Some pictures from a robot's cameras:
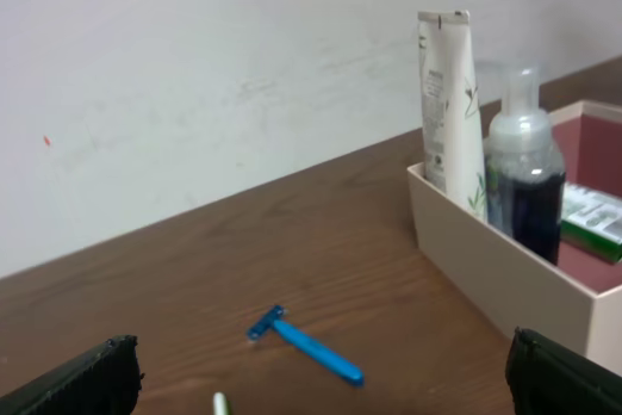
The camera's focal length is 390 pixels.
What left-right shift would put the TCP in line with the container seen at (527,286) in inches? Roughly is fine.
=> right 5
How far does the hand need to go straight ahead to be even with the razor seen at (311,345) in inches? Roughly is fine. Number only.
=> 6
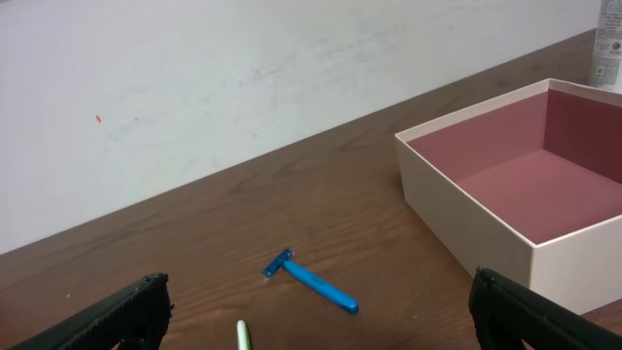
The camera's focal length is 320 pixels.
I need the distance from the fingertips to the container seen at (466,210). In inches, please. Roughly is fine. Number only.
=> 7
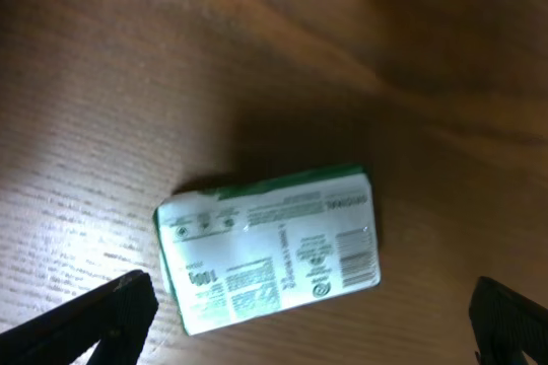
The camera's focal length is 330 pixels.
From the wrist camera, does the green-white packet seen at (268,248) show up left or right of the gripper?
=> left
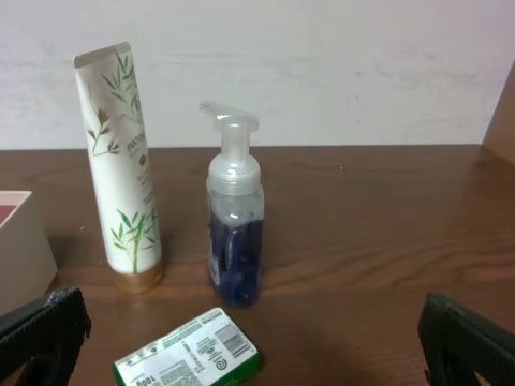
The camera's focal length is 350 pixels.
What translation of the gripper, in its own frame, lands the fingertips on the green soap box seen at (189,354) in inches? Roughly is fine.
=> left 2, then down 5, then forward 4
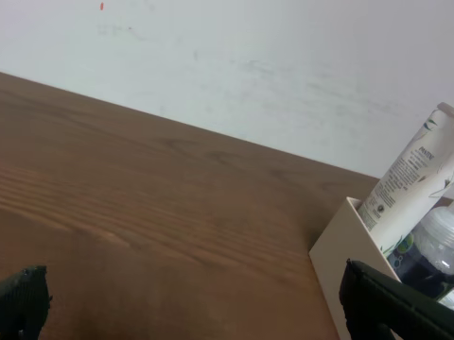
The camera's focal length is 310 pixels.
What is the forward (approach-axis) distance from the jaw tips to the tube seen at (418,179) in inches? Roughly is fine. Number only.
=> 7
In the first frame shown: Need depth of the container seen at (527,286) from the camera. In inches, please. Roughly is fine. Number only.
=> 9
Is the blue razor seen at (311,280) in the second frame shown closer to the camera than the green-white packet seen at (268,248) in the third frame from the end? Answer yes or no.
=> no
